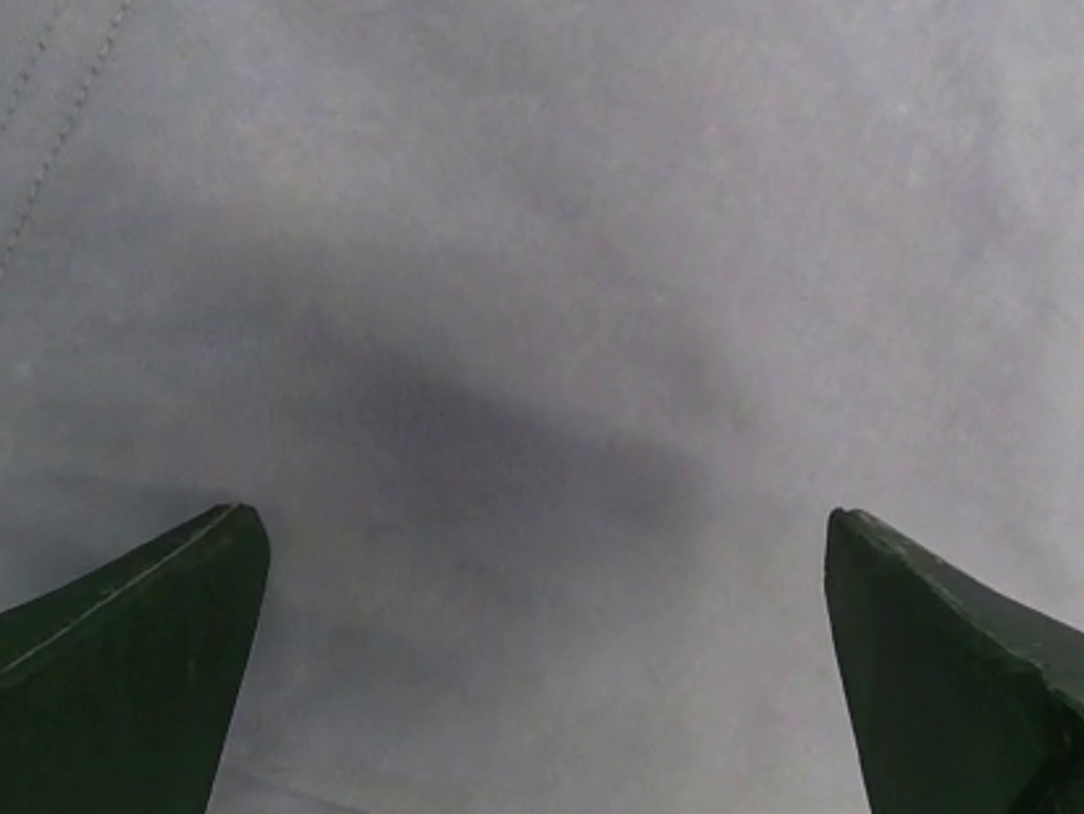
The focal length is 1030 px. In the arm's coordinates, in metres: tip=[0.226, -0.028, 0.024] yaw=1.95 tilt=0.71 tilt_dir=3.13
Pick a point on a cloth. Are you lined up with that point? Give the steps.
Cloth: pixel (542, 158)
Where the gripper would land if lowered vertically: (511, 496)
Offset right in the picture ≈ 0.005 m
Offset up in the picture ≈ 0.053 m
Picture right, in the arm's axes = (cos(yaw), sin(yaw)) = (cos(1.95), sin(1.95)) = (-0.370, 0.929)
Picture up, in the arm's axes = (-sin(yaw), cos(yaw)) = (-0.929, -0.370)
Move = offset right × picture right + offset up × picture up = 0.005 × (-0.370, 0.929) + 0.053 × (-0.929, -0.370) = (-0.051, -0.015) m
Goal = tip + move = (0.226, -0.028) + (-0.051, -0.015) = (0.175, -0.043) m
Length of the move = √((-0.051)² + (-0.015)²) = 0.053 m
Lined up (within 0.02 m)? 0.053 ≥ 0.02, so no
